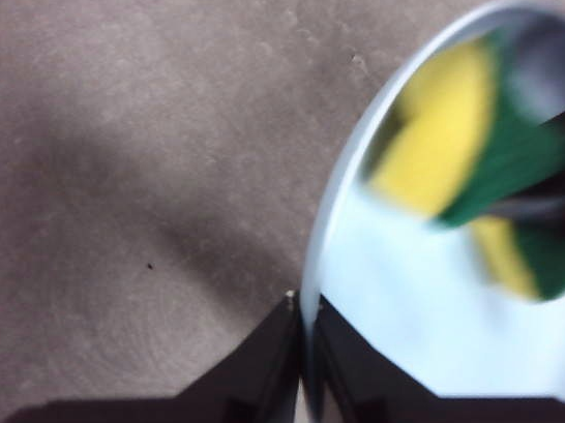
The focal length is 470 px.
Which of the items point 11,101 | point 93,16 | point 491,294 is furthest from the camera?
point 93,16

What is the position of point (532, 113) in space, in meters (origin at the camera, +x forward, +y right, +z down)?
(0.192, 0.104, -0.041)

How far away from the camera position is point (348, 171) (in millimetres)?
115

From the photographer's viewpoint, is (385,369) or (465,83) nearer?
(385,369)

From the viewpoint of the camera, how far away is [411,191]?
15.5 cm

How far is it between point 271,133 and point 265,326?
25.2cm

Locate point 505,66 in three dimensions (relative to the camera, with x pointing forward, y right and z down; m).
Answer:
(0.163, 0.078, -0.051)

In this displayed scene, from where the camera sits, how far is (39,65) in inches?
12.67

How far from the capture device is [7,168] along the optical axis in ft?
0.98

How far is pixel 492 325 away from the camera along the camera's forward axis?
0.18 metres

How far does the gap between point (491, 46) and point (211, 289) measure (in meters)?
0.21

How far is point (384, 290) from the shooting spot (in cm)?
15.5

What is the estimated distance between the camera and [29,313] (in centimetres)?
27.8

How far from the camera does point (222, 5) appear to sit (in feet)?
1.21

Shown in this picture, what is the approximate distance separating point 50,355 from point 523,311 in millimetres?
249

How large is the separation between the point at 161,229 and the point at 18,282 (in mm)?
85

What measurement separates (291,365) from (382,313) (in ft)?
0.19

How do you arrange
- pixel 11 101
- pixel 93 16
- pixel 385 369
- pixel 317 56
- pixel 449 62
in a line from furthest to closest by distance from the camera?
pixel 317 56 → pixel 93 16 → pixel 11 101 → pixel 449 62 → pixel 385 369

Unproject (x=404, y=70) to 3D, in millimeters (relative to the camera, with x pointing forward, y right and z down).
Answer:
(125, 33, -38)

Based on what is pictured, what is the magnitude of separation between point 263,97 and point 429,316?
23.3cm

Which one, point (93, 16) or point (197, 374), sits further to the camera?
point (93, 16)

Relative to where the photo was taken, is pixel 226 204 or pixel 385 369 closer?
pixel 385 369

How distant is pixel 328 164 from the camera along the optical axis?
349 mm
